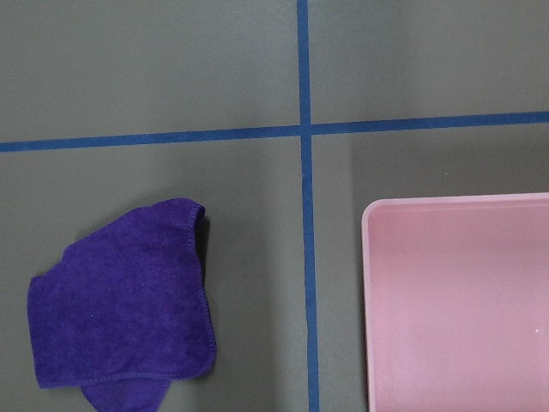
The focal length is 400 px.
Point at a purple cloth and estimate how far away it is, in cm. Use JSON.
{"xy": [120, 318], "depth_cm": 39.3}
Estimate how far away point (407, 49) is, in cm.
36.7
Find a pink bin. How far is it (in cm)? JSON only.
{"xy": [459, 300], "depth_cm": 35.8}
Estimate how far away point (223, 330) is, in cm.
39.1
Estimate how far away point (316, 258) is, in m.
0.379
